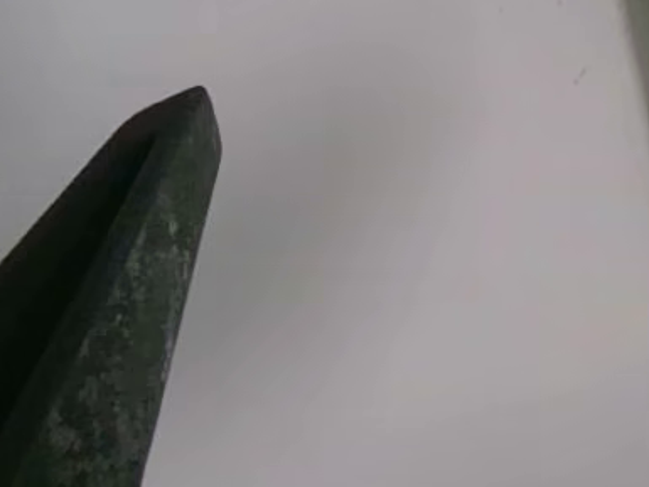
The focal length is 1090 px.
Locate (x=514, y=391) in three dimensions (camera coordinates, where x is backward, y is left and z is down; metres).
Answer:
(-0.263, -0.047, 0.036)

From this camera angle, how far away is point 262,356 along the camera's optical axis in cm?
27.1

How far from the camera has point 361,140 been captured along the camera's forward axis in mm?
272

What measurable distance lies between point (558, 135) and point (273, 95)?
71 mm

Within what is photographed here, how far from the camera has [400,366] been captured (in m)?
0.27

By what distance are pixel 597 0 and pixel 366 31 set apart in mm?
59

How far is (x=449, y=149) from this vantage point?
26.9cm

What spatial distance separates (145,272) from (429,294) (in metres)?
0.17

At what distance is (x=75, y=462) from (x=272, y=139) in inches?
7.55

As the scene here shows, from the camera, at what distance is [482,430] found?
26.3 cm

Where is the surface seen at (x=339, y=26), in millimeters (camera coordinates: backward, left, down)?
(-274, -5, -55)

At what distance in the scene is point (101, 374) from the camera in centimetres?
9.3

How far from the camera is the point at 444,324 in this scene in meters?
0.27

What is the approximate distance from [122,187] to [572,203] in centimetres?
17.6

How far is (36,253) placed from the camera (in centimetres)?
10.0

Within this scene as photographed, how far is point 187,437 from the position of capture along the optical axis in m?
0.27

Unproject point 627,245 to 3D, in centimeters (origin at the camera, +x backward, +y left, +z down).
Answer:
(-26.2, -7.5, 0.1)
